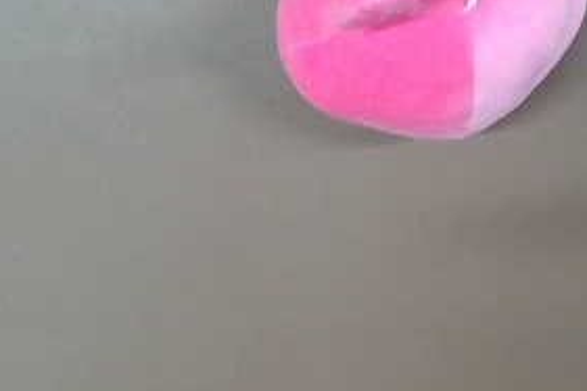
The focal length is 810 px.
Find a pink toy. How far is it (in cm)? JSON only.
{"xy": [435, 3], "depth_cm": 39.0}
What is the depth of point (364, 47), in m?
0.416
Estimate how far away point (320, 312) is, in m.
0.599
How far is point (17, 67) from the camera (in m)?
0.562
